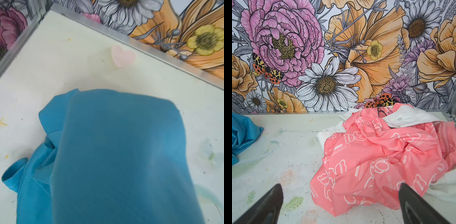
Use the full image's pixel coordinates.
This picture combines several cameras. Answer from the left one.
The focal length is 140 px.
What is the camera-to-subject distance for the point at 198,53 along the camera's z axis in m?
0.32

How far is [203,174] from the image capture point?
0.27 meters

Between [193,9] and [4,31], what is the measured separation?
1.169 ft

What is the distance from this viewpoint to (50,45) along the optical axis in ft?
0.83

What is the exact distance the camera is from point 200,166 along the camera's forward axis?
0.27 metres

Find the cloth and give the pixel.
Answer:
(114, 155)

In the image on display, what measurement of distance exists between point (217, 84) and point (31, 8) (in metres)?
0.45

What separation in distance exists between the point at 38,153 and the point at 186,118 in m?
0.26

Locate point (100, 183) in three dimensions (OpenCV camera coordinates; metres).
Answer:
(-0.007, 0.036, 0.077)

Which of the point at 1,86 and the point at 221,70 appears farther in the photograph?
the point at 221,70

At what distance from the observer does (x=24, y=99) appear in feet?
0.71

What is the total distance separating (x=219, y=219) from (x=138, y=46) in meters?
0.32

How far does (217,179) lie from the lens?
10.72 inches

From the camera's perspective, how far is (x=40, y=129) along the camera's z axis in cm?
21.3

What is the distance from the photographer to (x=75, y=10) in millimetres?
311

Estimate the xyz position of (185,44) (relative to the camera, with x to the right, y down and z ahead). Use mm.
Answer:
(146, -130, 312)

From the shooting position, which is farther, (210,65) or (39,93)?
(210,65)

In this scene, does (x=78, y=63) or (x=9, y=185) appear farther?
(x=78, y=63)
